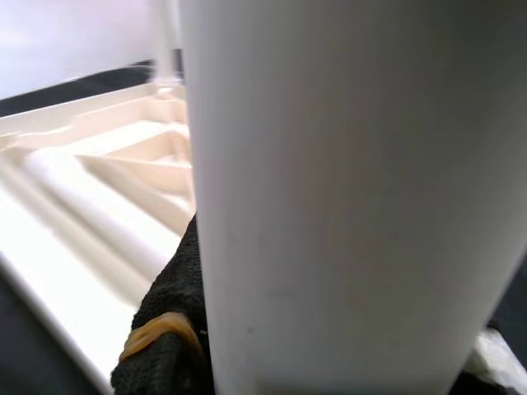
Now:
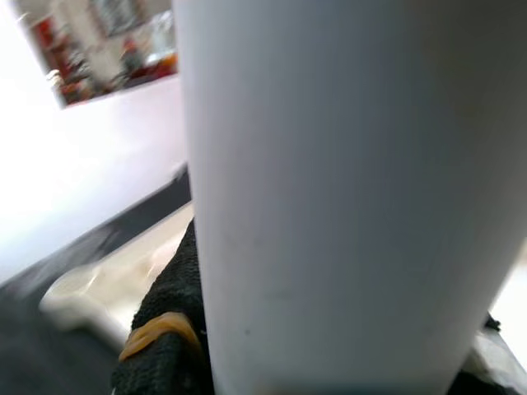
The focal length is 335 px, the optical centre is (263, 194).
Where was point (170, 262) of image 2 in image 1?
on the gripper
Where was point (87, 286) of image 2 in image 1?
out of view
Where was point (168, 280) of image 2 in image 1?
on the gripper
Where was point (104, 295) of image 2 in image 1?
out of view
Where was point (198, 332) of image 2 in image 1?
on the gripper
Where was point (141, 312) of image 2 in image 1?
on the gripper
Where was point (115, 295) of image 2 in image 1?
out of view
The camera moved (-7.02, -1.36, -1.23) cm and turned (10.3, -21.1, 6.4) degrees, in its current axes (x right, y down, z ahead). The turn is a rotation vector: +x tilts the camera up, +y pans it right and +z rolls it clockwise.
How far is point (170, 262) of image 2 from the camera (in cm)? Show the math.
Same point in image 1: it moves with the camera, so can't triangulate
Depth by eye ≈ 7.7 cm
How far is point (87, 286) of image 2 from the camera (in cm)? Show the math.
Same point in image 1: out of view, so can't triangulate
Depth by eye ≈ 34.7 cm
